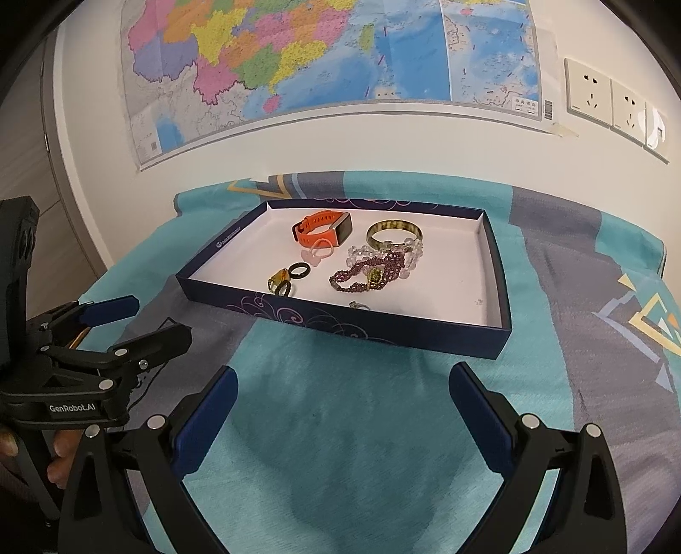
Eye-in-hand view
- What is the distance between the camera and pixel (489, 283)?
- 20.5 centimeters.
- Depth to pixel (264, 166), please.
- 42.0 centimeters.
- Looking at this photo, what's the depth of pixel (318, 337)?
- 19.3 centimeters.
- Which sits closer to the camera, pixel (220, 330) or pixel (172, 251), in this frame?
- Pixel (220, 330).
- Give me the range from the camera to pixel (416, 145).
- 31.9 centimeters.
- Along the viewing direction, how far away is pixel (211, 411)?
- 8.1 centimeters.
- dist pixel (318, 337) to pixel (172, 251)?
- 31.7 centimeters.
